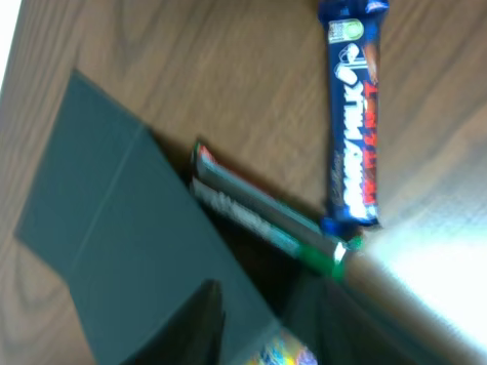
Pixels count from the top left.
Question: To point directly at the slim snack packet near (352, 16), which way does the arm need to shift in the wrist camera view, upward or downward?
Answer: Up, in the image.

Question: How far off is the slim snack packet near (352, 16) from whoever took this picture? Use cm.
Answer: 18.7 cm or so.

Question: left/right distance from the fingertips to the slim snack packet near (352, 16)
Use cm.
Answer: Probably 4.9 cm right.

